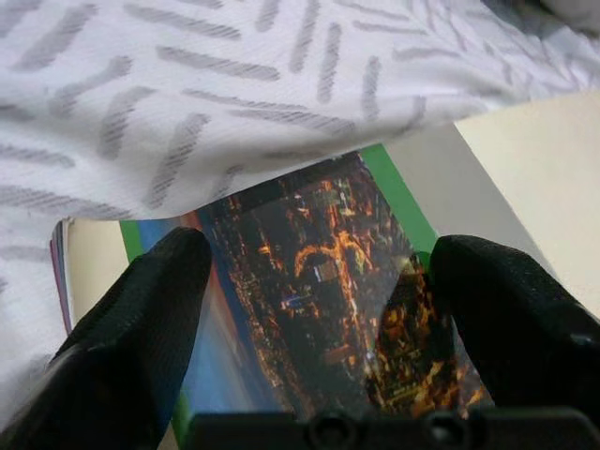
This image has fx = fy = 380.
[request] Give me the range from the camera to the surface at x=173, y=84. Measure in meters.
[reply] Maybe 0.120 m.
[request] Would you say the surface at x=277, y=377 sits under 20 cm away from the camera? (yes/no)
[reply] yes
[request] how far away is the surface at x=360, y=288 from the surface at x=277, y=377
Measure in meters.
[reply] It's about 0.032 m.
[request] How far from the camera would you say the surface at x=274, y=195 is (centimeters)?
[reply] That's 11.3 cm.
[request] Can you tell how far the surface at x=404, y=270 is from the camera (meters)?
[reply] Depth: 0.105 m.
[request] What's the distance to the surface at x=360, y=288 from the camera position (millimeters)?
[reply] Maybe 103 mm.
